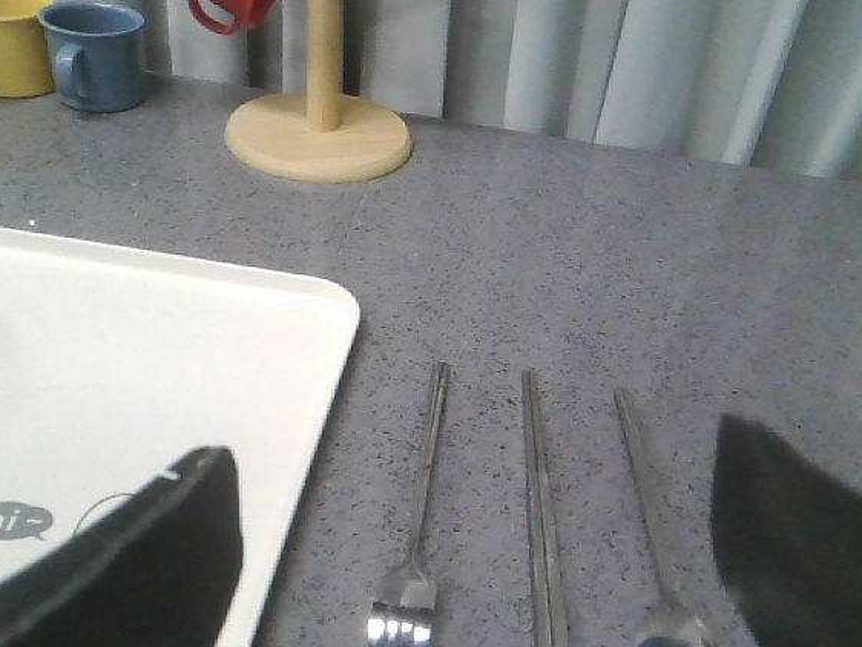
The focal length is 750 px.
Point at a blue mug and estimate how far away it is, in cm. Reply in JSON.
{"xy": [95, 42], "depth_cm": 57.5}
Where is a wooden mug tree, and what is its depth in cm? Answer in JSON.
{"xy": [324, 134], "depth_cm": 60.7}
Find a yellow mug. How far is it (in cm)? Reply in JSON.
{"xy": [14, 42], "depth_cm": 58.9}
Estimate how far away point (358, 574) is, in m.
0.32
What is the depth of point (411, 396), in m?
0.40
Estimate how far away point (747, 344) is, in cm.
47.4
